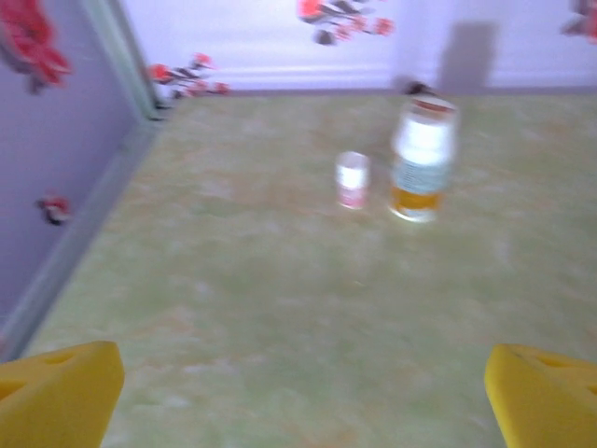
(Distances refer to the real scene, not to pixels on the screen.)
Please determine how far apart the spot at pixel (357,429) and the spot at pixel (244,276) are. 15.3cm
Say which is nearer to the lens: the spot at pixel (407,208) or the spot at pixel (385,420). The spot at pixel (385,420)
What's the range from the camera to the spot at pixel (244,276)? 33.1cm
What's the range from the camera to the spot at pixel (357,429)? 24.4cm
